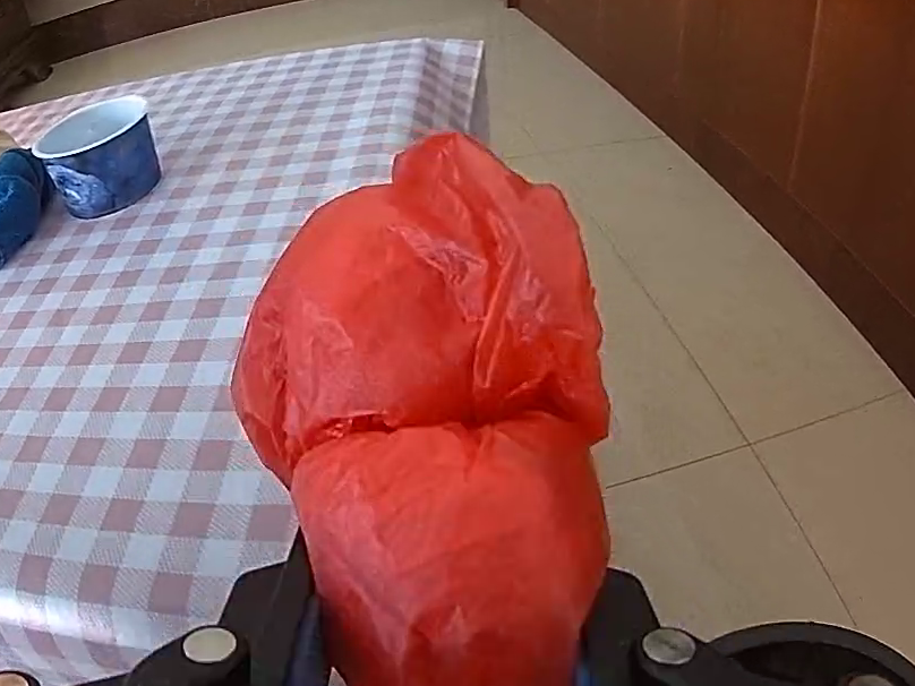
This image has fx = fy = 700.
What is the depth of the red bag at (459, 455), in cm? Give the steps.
Actual span: about 5.0 cm
Endpoints: (296, 516), (610, 399)
Span in pixels = sqrt((610 - 296)^2 + (516 - 399)^2) = 335 px
Distance = focal length * actual span / span in pixels = 700 * 5.0 / 335 = 10.4 cm
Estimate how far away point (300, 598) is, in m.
0.089
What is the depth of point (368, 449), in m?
0.096
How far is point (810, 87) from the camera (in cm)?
85.4
